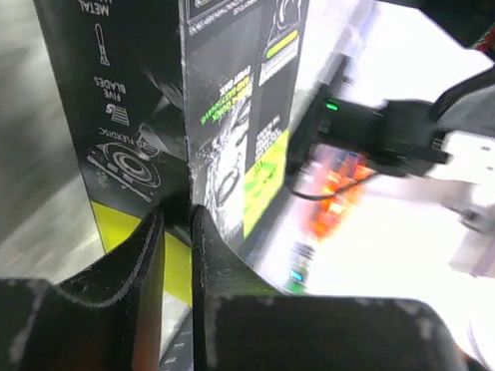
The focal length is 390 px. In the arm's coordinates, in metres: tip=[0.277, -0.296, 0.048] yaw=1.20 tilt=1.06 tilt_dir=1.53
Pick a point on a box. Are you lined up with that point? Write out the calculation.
Box: at (174, 28)
Where the gripper would land if lowered vertically: (97, 181)
Gap right in the picture ~ -0.013 m (as if seen from straight overhead; perspective puts the point's pixel right of the landing spot)
Gap up in the picture ~ 0.073 m
Picture right, in the arm's axes = (cos(yaw), sin(yaw)) = (cos(1.20), sin(1.20)) = (0.362, 0.932)
Picture up, in the arm's axes = (-sin(yaw), cos(yaw)) = (-0.932, 0.362)
Move = gap right * picture right + gap up * picture up = -0.013 * (0.362, 0.932) + 0.073 * (-0.932, 0.362) = (-0.073, 0.014) m
Target = tip + move = (0.277, -0.296) + (-0.073, 0.014) = (0.204, -0.282) m
Distance to move = sqrt((-0.073)**2 + 0.014**2) = 0.074 m
Lined up (within 0.02 m)? 0.074 >= 0.02, so no
